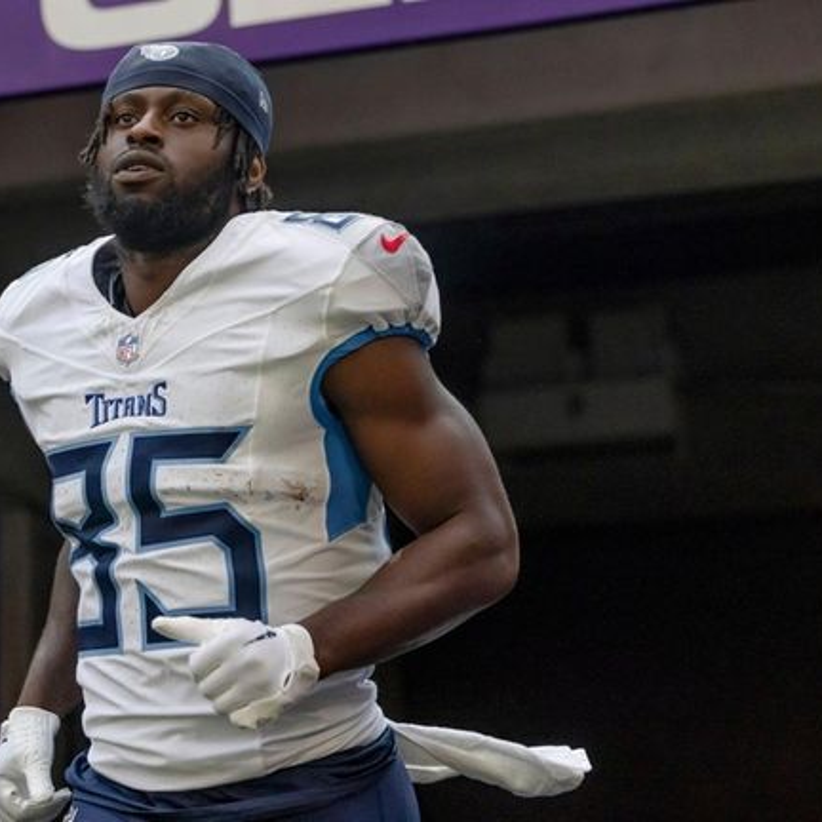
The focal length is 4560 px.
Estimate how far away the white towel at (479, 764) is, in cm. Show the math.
Opposite edges: (396, 744), (592, 770)
True span ≈ 22.8 cm
Apparent span = √((592 − 396)² + (770 − 744)²) = 198 px
Depth = focal length × true span ÷ apparent span = 4560 × 22.8 ÷ 198 = 525.1 cm
